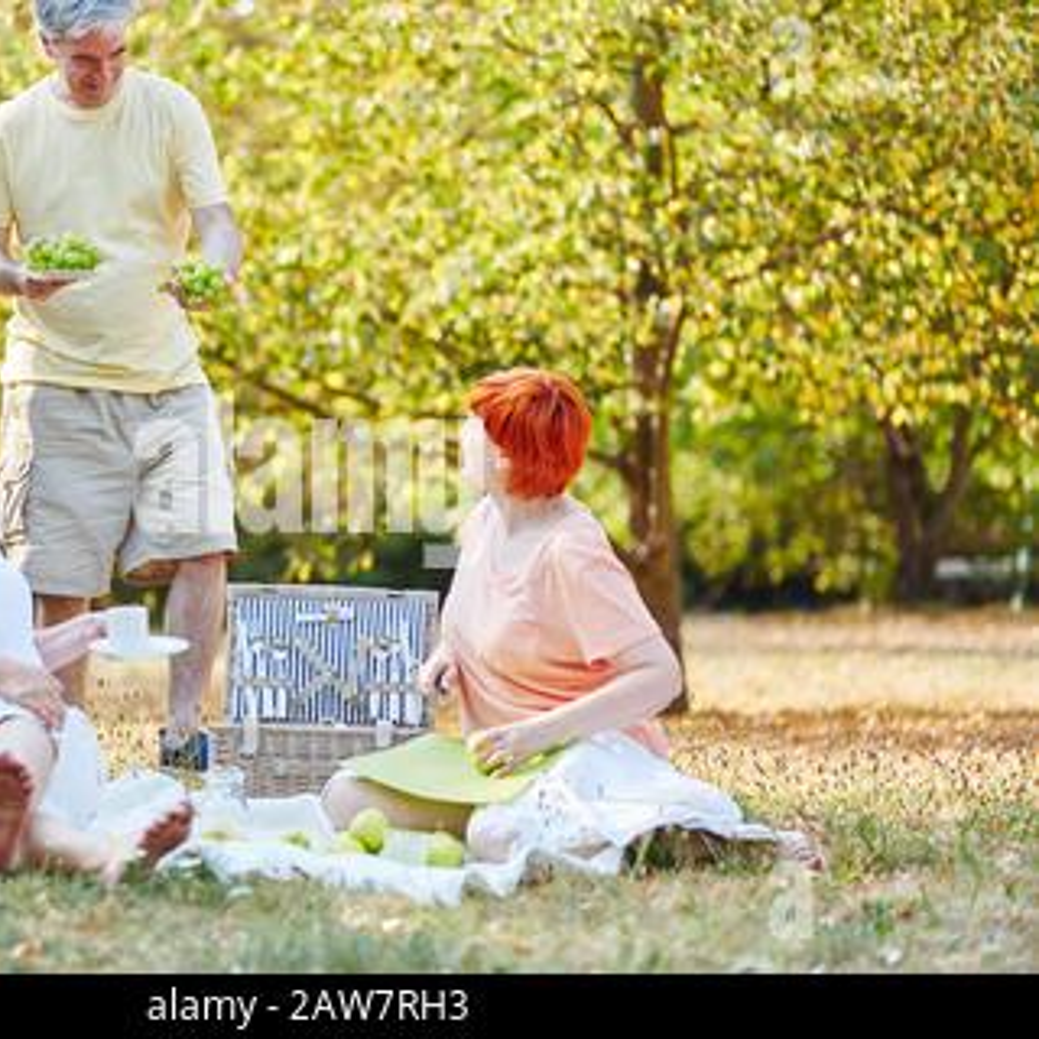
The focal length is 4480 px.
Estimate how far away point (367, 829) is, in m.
8.881
